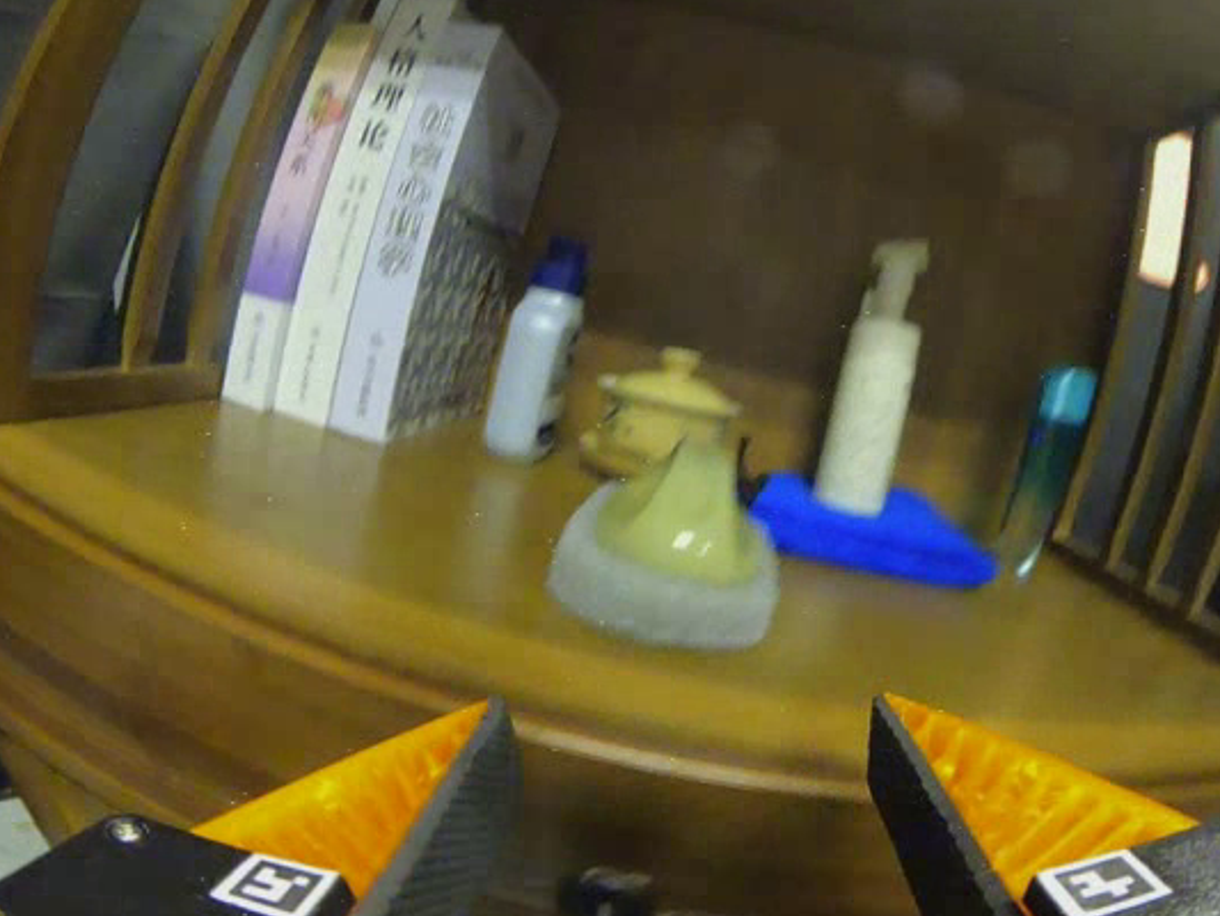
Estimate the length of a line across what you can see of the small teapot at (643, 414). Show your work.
Actual size ≈ 7.5 cm
Edges: (588, 431), (718, 392)
Size in pixels = √((718 - 588)² + (431 - 392)²) = 136 px
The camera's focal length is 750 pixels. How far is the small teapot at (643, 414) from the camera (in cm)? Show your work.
Depth = focal length · actual size / size in pixels = 750 · 7.5 / 136 = 41.4 cm
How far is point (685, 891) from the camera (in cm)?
15.7
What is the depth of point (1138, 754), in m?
0.18
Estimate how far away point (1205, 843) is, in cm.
6.1
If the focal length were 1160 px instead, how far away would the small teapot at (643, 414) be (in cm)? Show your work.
Depth = focal length · actual size / size in pixels = 1160 · 7.5 / 136 = 64.0 cm
